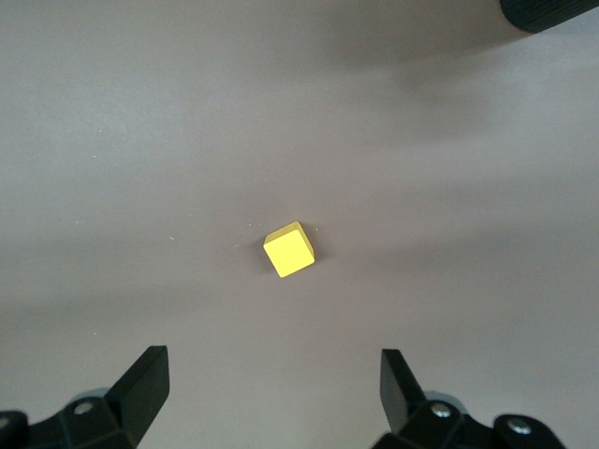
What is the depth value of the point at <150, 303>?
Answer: It's 52.3 centimetres away.
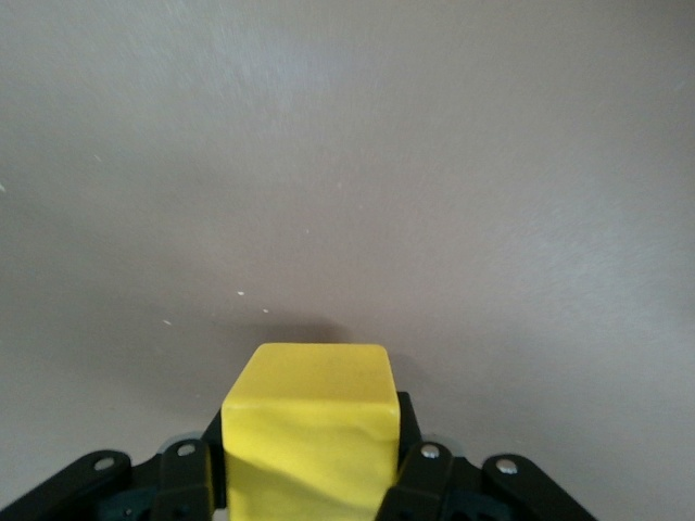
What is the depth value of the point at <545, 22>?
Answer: It's 17.0 centimetres away.
